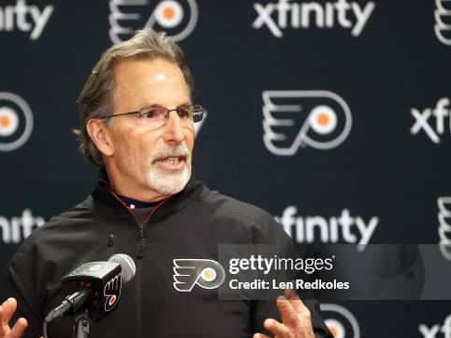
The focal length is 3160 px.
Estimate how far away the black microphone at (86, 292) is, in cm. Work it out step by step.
Opposite edges: (44, 321), (132, 258)
True size across the view ~ 15.3 cm
Apparent size = sqrt((132 - 44)**2 + (321 - 258)**2) = 108 px
Depth = focal length * true size / apparent size = 3160 * 15.3 / 108 = 447.7 cm
